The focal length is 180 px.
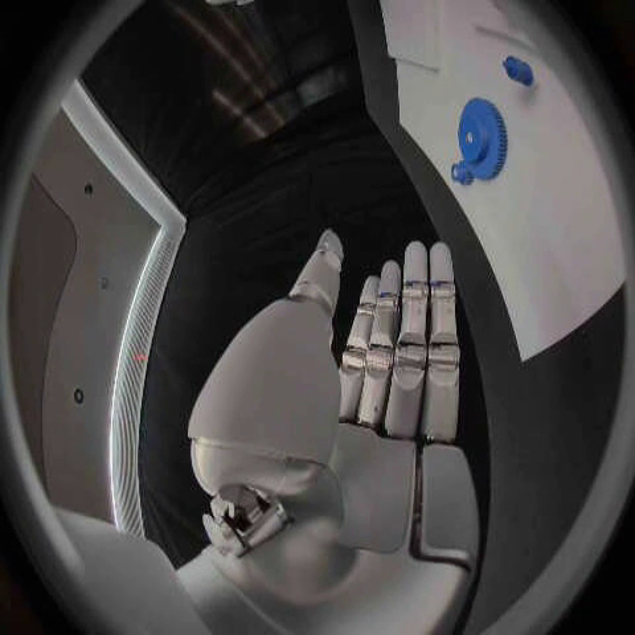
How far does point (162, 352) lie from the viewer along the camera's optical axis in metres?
0.954

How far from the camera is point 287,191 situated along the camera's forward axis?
1000 millimetres

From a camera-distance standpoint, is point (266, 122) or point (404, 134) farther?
point (266, 122)

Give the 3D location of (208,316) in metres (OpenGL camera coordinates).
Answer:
(-0.626, -0.001, -0.893)

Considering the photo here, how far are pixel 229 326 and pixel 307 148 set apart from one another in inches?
42.48

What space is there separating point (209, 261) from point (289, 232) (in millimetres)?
597

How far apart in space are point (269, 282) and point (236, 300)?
0.202 meters

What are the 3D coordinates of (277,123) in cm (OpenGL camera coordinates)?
(-30.4, 109.3, -96.7)

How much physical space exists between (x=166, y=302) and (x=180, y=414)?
0.767 meters

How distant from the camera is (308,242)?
0.829 metres

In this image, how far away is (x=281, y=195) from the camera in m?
1.006

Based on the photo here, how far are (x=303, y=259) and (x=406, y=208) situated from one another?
53.0cm

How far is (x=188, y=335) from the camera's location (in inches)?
35.68

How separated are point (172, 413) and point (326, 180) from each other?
1421 mm

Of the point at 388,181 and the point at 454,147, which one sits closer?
the point at 454,147

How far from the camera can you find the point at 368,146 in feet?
3.070

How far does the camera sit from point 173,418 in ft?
2.528

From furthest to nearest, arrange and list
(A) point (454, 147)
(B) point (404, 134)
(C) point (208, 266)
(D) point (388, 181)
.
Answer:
(C) point (208, 266) → (D) point (388, 181) → (B) point (404, 134) → (A) point (454, 147)

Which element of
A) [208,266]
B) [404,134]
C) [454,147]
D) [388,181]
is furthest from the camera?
[208,266]

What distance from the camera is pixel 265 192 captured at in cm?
106.9

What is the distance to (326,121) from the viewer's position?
3.228ft

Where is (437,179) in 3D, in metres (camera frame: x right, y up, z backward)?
(0.171, 0.160, -0.199)
